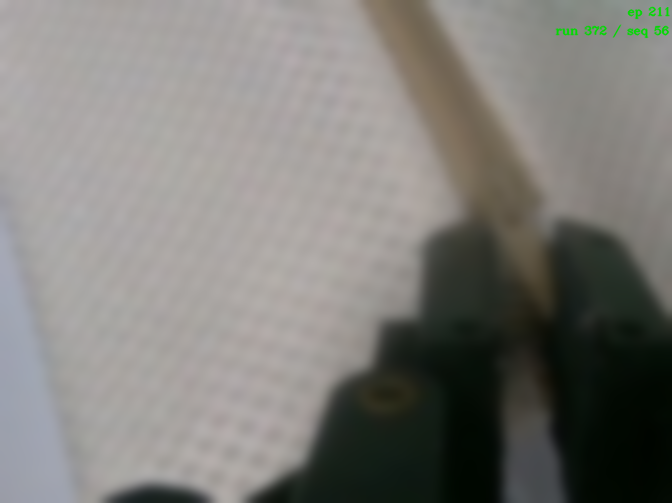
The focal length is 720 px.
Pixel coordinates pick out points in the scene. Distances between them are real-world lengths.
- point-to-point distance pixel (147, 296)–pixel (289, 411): 3.3cm.
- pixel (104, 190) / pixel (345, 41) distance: 5.0cm.
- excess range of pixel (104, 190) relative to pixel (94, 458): 2.8cm.
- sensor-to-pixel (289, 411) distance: 10.2cm.
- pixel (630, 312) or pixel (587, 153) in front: Pixel (630, 312).
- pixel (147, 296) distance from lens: 12.0cm.
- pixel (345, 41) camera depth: 12.6cm.
